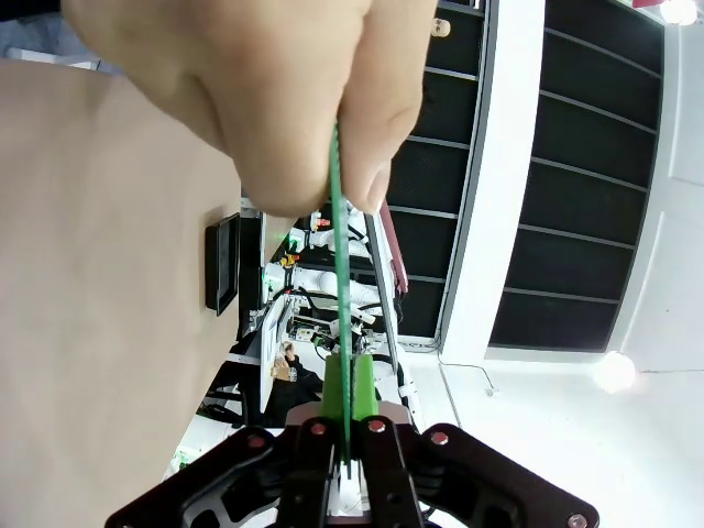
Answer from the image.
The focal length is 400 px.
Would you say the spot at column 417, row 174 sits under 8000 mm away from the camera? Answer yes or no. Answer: Yes
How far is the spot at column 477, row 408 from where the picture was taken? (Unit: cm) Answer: ~427.5 cm
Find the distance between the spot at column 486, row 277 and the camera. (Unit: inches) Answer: ~187.5 in
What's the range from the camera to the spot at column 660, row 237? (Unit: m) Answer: ~4.405 m
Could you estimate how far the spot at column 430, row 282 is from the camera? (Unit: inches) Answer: ~203.0 in
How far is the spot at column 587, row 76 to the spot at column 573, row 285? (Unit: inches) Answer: ~114.3 in
